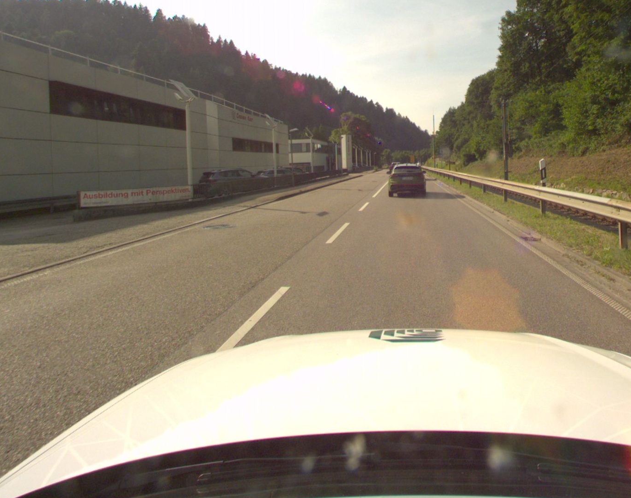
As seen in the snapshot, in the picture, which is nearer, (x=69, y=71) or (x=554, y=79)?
(x=69, y=71)

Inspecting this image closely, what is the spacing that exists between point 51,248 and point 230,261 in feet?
13.4

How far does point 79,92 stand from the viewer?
23.8 metres

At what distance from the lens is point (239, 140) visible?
145 ft

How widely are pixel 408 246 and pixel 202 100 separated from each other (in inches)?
1218

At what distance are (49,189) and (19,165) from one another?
6.16ft

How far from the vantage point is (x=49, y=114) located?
2187cm

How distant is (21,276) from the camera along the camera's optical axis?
7365mm

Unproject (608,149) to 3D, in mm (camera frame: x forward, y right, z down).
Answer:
(27542, 20371, -6484)

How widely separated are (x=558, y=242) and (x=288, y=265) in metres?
4.53

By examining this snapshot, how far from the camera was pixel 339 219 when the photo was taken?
1233 cm

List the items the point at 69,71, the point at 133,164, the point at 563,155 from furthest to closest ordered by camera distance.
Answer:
1. the point at 563,155
2. the point at 133,164
3. the point at 69,71

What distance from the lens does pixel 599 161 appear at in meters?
24.6

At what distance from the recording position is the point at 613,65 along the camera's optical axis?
26686 mm

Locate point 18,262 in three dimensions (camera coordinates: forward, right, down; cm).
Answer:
(833, -458, 10)

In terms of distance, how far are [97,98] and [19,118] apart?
17.6ft

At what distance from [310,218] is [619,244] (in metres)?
8.32

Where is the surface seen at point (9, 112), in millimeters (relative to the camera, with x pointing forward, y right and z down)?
(19866, -12010, -5574)

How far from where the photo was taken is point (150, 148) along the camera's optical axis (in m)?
28.9

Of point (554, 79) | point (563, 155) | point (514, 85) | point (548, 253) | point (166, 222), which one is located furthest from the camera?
point (514, 85)

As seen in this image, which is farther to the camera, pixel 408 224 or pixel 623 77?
pixel 623 77

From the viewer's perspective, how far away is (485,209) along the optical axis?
13720 mm

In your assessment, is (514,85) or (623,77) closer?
(623,77)
